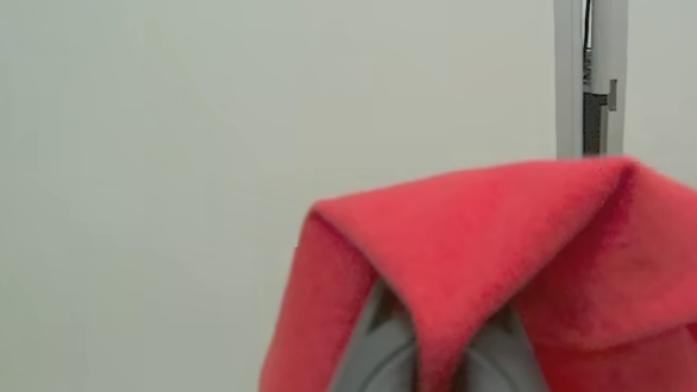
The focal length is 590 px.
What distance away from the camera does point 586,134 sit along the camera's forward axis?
62.5cm

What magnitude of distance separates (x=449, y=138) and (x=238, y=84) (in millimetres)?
224

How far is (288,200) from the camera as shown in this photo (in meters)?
0.659

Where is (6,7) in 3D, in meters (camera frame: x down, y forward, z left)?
(-0.179, 0.611, 0.322)

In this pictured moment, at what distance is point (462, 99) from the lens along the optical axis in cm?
61.3

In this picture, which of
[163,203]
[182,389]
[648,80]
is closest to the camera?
[648,80]

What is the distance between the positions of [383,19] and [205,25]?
175 millimetres

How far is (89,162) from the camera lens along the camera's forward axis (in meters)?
0.655

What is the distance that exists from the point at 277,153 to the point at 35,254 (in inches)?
11.48

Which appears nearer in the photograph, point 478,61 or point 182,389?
point 478,61

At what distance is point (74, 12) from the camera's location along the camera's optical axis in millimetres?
609

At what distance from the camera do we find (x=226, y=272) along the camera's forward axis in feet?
2.262

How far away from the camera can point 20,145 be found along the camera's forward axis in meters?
0.653

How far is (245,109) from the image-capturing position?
0.629 meters

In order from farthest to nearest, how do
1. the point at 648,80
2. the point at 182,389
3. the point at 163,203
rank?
the point at 182,389, the point at 163,203, the point at 648,80

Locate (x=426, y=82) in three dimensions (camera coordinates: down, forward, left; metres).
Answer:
(-0.119, 0.610, -0.082)

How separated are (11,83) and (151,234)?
19.9cm

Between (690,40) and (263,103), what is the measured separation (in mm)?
459

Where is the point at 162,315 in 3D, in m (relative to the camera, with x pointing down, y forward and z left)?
(0.139, 0.711, 0.212)

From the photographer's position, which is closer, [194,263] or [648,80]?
[648,80]

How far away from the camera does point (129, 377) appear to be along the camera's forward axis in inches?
29.09

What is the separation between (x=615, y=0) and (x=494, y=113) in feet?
0.560
